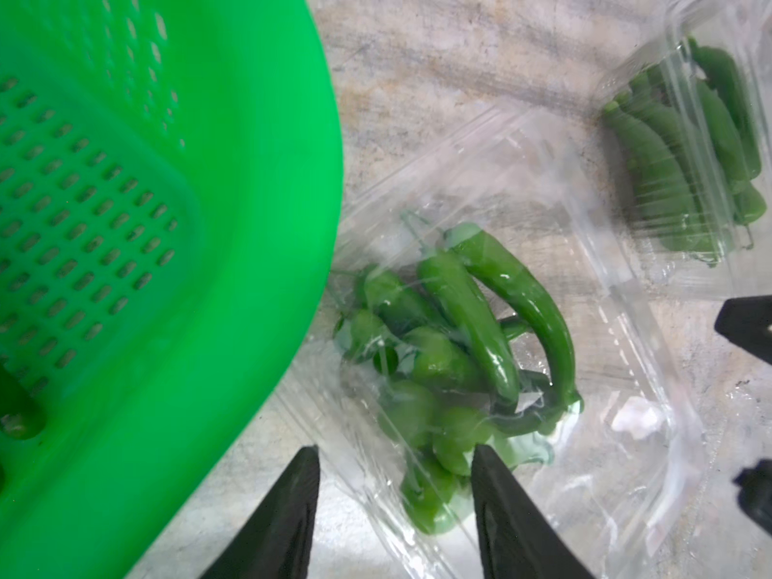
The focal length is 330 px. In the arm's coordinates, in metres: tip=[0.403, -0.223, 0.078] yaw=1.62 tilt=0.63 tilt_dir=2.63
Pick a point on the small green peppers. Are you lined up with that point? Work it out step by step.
Small green peppers: pixel (466, 321)
Spot straight below the gripper: (349, 401)
Offset right in the image ≈ 0.034 m
Offset up in the image ≈ 0.038 m
Image right, in the arm's axes = (cos(yaw), sin(yaw)) = (cos(1.62), sin(1.62)) = (-0.049, 0.999)
Image up, in the arm's axes = (-sin(yaw), cos(yaw)) = (-0.999, -0.049)
Move = offset right × image right + offset up × image up = 0.034 × (-0.049, 0.999) + 0.038 × (-0.999, -0.049) = (-0.040, 0.032) m
New position = tip + move = (0.403, -0.223) + (-0.040, 0.032) = (0.363, -0.191) m
Distance to move = √((-0.040)² + 0.032²) = 0.051 m
Lined up (within 0.02 m)? 0.051 ≥ 0.02, so no
